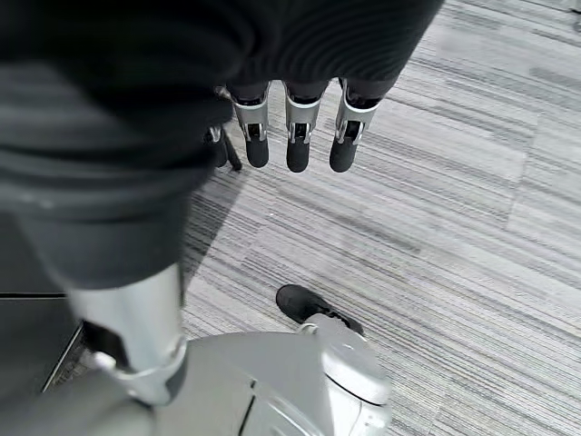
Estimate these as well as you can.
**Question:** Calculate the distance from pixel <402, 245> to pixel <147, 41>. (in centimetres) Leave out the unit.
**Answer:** 60.7

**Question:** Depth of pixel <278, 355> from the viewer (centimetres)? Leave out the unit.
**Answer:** 16.0

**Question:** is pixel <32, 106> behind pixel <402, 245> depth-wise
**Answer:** no

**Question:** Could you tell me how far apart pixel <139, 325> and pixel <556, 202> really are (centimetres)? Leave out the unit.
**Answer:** 77.6

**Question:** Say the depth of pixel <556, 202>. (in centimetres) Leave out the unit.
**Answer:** 56.9

